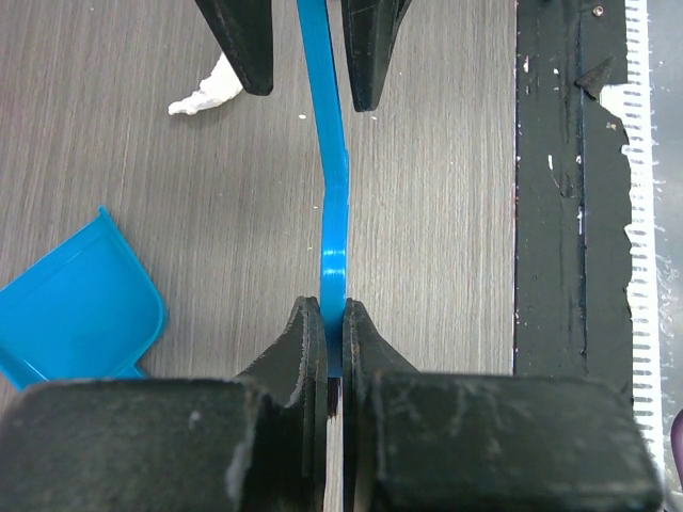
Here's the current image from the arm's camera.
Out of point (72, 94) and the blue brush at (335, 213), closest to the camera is the blue brush at (335, 213).
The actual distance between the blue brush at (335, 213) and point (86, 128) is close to 30.4 centimeters.
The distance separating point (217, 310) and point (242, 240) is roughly 5.9 centimeters.
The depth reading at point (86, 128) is 34.1 centimeters.
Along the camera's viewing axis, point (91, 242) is 32.6 centimeters out.
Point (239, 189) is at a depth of 34.4 centimeters.
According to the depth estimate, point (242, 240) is 33.9 centimeters from the camera.
